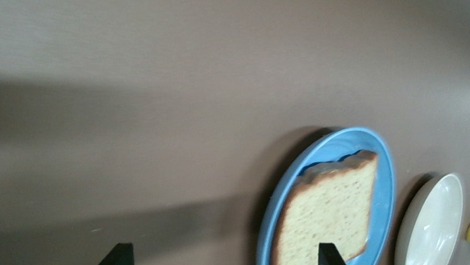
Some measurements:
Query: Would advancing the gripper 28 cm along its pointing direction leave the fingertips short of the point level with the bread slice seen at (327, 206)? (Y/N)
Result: N.
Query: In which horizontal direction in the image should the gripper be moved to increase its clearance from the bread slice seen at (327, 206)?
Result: Left.
